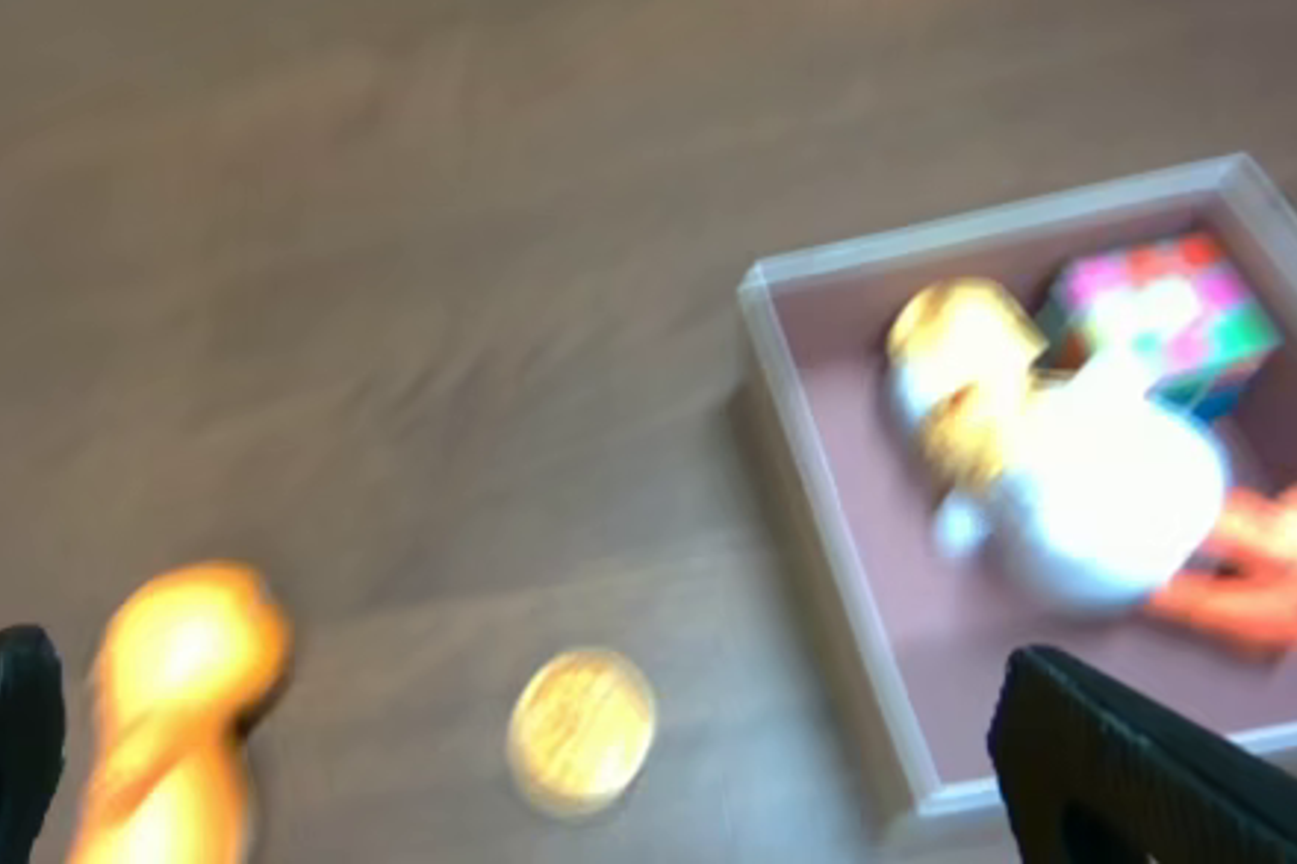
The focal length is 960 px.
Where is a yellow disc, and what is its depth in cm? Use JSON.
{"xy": [579, 735], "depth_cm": 35.5}
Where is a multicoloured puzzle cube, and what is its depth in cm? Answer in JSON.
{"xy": [1156, 299], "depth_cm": 37.1}
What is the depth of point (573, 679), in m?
0.367
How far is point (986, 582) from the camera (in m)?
0.380
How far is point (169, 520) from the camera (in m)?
0.459
